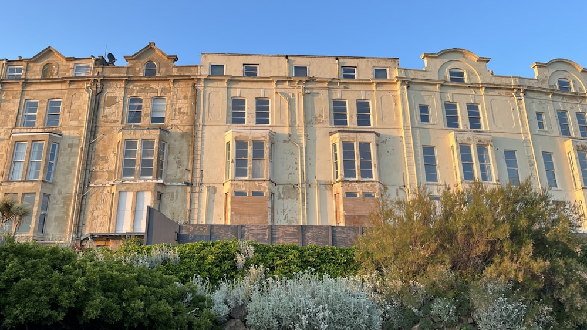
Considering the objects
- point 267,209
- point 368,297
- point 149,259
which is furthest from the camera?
point 267,209

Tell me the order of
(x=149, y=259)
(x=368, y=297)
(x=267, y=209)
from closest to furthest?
(x=368, y=297), (x=149, y=259), (x=267, y=209)

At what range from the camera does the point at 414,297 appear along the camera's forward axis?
1192 cm

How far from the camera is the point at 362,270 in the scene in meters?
13.8

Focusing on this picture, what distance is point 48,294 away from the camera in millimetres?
8305

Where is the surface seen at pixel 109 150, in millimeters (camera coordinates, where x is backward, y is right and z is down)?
(-26359, -10226, -799)

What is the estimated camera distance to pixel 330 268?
48.0ft

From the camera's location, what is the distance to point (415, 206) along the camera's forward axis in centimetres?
1377

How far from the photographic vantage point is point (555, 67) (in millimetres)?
30719

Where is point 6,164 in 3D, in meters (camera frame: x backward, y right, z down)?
(-25.52, -15.46, -0.02)

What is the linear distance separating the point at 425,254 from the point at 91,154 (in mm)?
20323

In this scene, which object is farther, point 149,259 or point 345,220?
point 345,220

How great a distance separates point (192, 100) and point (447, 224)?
1809 cm

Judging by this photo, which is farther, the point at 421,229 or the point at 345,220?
the point at 345,220

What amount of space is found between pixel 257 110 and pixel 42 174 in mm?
12005

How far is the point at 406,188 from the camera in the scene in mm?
26094

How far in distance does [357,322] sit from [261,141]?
650 inches

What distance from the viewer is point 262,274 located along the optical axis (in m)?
13.4

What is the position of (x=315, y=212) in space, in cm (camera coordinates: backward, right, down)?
(-2531, 117, 255)

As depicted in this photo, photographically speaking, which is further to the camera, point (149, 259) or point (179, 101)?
point (179, 101)

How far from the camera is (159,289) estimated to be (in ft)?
32.8

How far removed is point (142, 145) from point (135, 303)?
1795cm

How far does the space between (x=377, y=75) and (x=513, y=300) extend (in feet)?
64.0
